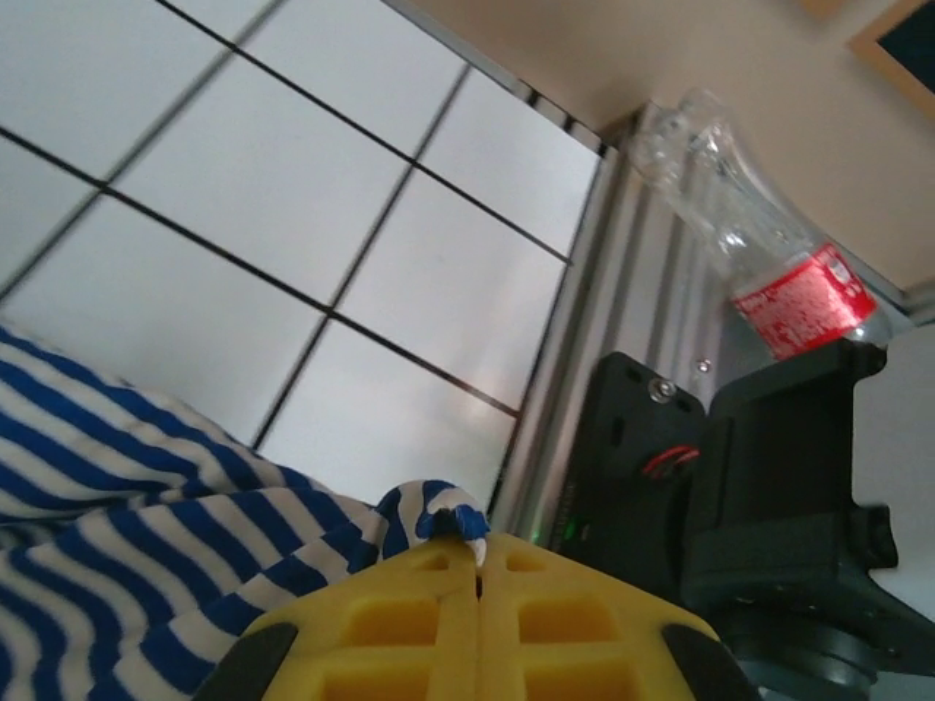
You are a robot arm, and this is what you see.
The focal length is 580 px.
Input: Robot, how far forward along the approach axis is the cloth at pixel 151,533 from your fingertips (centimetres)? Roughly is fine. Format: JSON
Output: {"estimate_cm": 7}
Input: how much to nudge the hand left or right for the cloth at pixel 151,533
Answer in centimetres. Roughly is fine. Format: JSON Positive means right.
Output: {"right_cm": -10}
